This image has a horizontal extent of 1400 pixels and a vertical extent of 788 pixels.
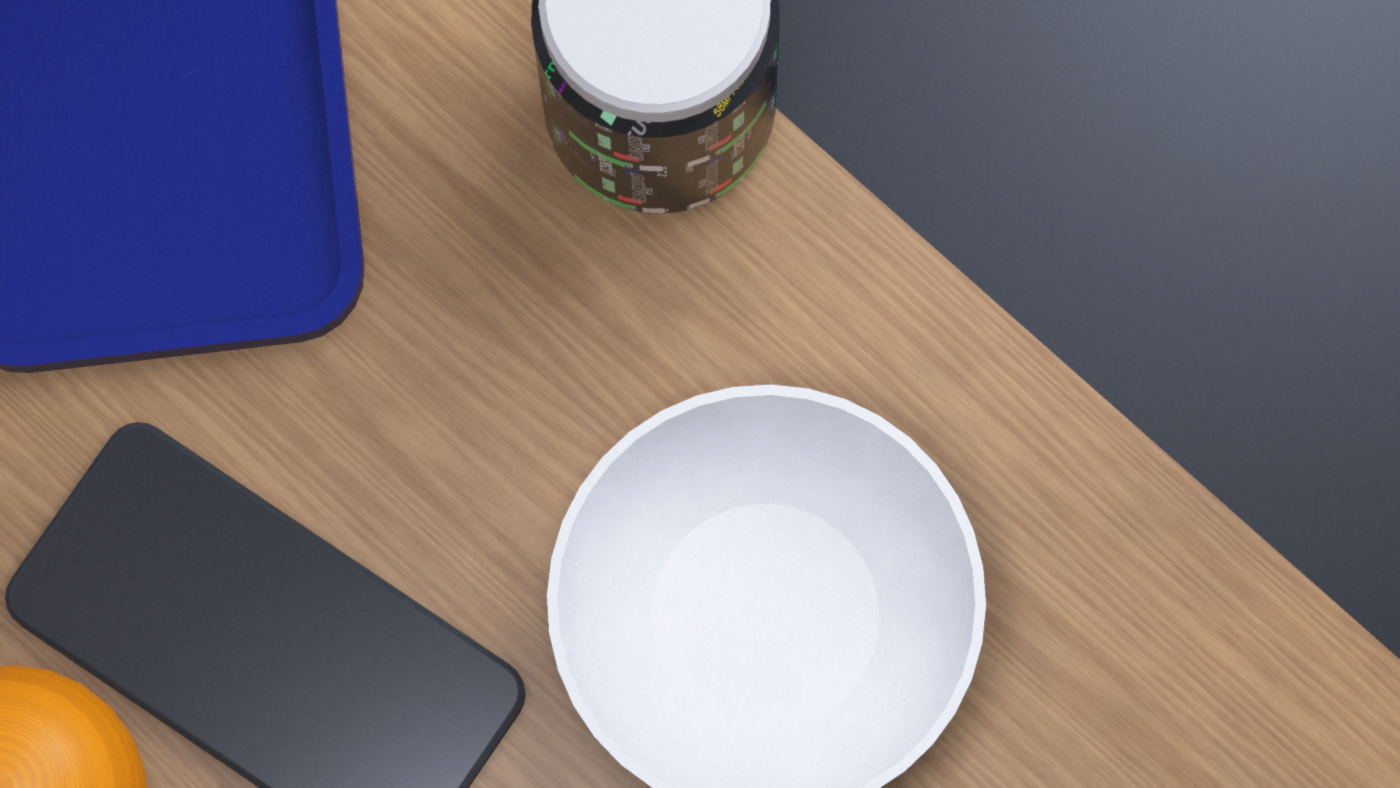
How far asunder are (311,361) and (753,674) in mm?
162

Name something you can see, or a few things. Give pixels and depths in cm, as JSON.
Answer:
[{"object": "bowl", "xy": [766, 595], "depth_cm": 147.3}]

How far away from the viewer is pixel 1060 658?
4.832 feet

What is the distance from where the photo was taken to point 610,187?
1.47m

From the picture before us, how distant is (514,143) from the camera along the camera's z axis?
59.13 inches

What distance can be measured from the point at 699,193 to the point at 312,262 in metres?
0.12

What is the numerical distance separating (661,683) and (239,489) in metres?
0.14

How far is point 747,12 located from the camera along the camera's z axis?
1382mm

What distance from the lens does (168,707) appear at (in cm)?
146.3

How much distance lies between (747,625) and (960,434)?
0.09 meters

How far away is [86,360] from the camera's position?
4.859 ft

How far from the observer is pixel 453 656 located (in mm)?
1465

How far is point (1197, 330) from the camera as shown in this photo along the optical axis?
1492 mm

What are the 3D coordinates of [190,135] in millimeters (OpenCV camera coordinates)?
(-153, -77, 1500)

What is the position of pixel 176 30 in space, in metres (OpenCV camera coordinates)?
(-0.158, -0.109, 1.506)
